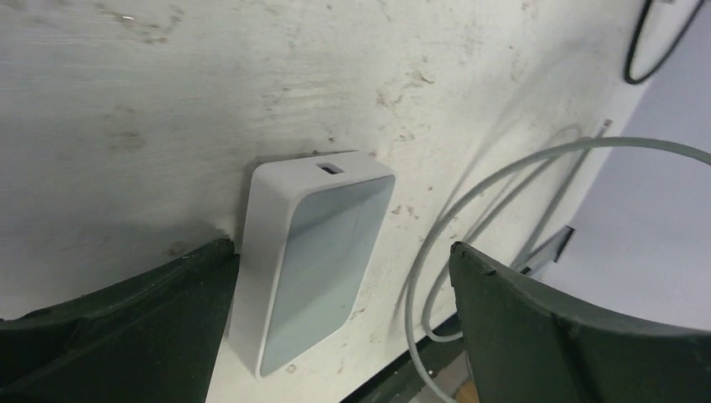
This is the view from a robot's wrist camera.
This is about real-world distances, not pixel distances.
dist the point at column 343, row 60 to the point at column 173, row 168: 3.0 inches
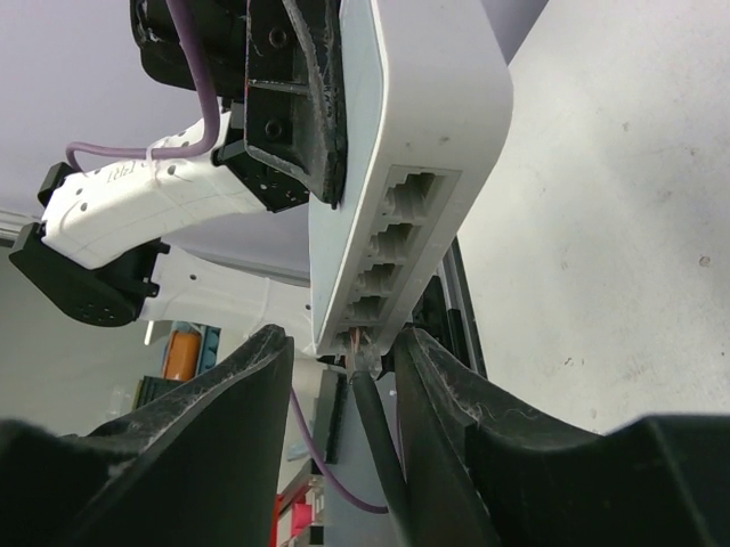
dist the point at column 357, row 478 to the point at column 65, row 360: 101.4 inches
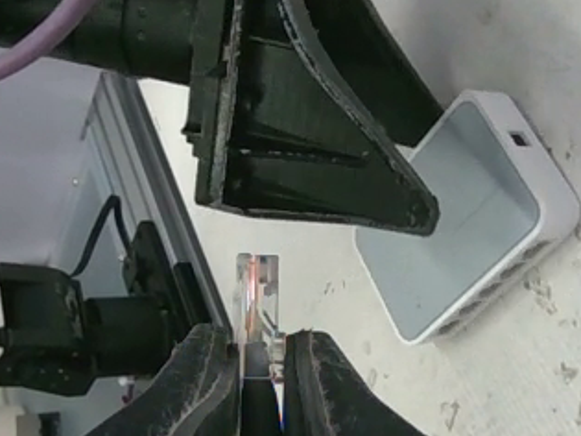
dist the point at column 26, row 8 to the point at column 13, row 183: 22.8 inches
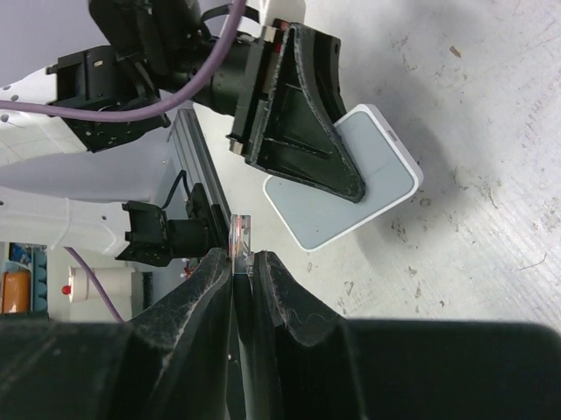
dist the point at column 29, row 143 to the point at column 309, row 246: 10.1 inches
